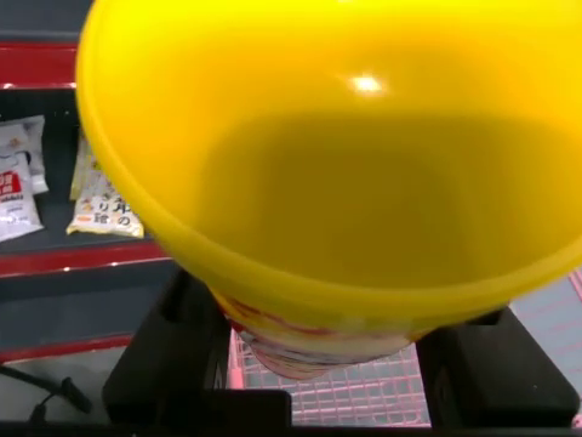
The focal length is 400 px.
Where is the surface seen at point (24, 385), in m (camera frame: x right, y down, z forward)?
(-0.661, 0.415, 0.971)

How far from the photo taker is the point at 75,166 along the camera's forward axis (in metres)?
0.765

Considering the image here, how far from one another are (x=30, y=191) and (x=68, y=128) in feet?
0.570

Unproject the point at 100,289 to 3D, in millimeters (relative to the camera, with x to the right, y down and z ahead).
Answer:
(-511, 191, 1051)

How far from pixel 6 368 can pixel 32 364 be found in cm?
5.4

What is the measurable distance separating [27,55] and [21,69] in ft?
0.053

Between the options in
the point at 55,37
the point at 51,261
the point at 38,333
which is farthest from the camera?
the point at 38,333

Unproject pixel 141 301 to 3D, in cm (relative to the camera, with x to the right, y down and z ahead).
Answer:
(-40.0, 22.3, 105.2)

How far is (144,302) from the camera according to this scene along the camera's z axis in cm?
105.6

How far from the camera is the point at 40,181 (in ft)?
2.357

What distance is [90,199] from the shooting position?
2.352ft

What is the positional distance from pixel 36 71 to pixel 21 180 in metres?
0.414

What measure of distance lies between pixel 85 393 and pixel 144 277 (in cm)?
31.9

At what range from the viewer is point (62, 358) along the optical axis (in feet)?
3.328

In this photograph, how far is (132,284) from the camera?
3.504 feet

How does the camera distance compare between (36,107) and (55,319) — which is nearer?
(36,107)

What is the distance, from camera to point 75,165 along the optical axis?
0.769 m

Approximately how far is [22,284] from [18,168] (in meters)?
0.469

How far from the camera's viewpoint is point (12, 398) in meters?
0.957

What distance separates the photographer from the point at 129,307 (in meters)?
1.041

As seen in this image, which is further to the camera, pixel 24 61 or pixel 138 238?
pixel 138 238

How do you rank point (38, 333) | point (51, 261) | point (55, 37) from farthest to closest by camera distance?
point (38, 333) > point (51, 261) > point (55, 37)
